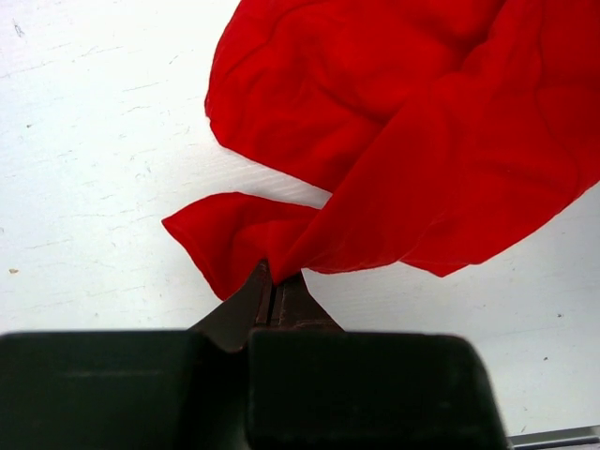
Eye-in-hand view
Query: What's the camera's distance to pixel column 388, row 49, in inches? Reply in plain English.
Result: The estimated depth of pixel column 388, row 49 from the camera is 7.1 in.
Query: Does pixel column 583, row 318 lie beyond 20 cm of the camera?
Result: Yes.
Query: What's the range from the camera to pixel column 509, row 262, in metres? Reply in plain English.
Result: Pixel column 509, row 262 lies at roughly 0.235 m from the camera.
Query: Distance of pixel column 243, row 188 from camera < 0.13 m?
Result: No.
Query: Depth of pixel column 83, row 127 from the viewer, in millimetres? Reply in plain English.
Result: Measured from the camera, pixel column 83, row 127 is 218 mm away.
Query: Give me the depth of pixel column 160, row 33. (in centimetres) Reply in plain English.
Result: Along the camera's viewing axis, pixel column 160, row 33 is 20.0 cm out.
